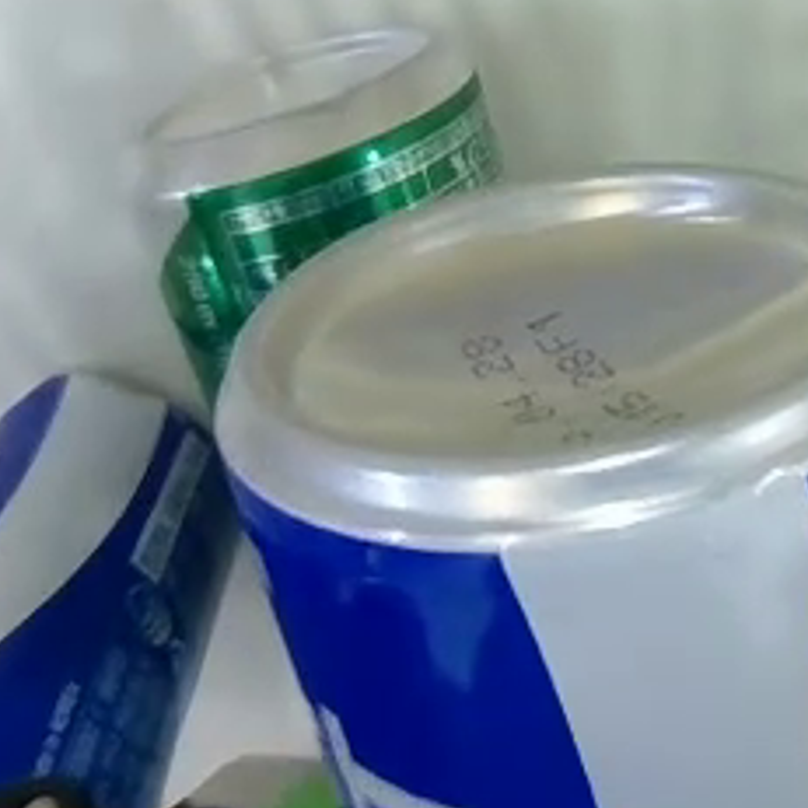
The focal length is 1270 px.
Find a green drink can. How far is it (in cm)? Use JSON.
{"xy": [330, 134], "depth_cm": 15.7}
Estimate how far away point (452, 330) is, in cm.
10.2
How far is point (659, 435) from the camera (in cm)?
8.3
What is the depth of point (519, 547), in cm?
8.2
